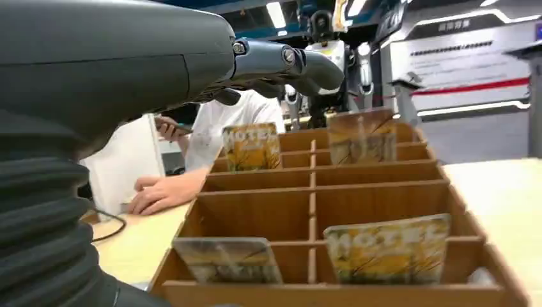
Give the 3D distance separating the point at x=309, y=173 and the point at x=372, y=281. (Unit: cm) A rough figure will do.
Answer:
Around 10 cm
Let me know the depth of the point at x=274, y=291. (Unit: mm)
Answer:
Around 155 mm
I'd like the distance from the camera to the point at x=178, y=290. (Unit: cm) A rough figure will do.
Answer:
Around 17 cm
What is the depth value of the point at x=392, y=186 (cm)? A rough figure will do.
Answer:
Around 20 cm
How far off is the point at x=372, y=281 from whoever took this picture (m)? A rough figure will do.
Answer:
Around 0.15 m
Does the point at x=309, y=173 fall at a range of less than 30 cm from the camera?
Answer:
Yep
